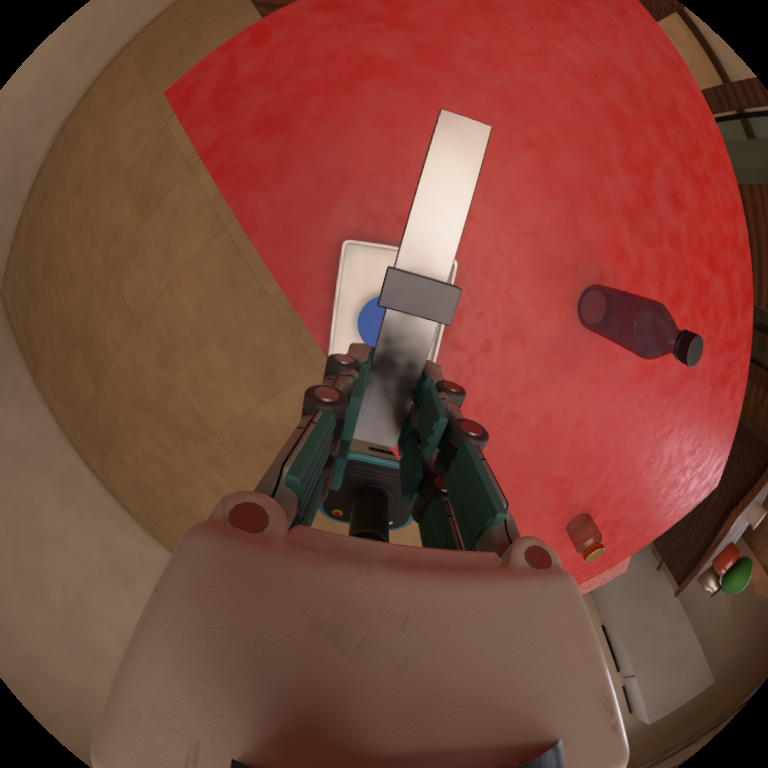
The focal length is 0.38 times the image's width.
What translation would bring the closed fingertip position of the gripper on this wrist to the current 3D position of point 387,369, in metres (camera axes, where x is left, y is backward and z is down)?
(-0.001, 0.006, -0.019)

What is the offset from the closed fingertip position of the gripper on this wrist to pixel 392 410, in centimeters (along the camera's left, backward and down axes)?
(-0.4, -0.4, 0.2)

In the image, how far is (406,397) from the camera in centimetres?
14.9

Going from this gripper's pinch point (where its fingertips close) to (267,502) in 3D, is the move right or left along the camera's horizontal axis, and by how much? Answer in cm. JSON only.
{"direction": "left", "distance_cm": 2.4}

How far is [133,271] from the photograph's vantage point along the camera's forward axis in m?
0.973

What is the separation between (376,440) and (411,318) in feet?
0.231

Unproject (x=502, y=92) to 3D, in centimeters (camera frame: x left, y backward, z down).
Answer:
(-14.5, -20.6, -35.7)

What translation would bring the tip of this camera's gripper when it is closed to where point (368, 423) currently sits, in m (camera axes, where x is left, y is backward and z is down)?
(0.009, -0.008, 0.009)

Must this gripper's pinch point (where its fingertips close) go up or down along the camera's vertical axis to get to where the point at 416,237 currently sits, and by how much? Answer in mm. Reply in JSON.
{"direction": "up", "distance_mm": 82}

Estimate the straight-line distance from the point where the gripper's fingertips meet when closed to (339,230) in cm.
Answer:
24.2

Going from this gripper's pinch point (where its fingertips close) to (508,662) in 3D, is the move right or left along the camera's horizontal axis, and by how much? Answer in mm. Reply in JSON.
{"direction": "right", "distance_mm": 19}

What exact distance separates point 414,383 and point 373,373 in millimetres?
21

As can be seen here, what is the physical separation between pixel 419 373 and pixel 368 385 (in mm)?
26

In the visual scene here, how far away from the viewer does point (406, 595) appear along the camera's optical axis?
38 mm

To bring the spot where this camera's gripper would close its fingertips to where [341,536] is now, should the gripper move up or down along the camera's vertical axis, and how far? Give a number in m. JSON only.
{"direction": "down", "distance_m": 0.018}

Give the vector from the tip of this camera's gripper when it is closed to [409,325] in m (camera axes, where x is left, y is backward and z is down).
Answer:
(-0.011, 0.015, -0.039)

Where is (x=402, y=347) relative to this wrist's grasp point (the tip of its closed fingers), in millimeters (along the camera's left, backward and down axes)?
(-8, 11, -29)

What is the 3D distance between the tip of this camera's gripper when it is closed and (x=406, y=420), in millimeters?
15

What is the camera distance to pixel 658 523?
1.867ft

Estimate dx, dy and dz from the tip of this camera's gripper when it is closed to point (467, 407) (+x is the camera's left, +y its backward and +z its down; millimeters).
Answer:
(-114, -240, 20)
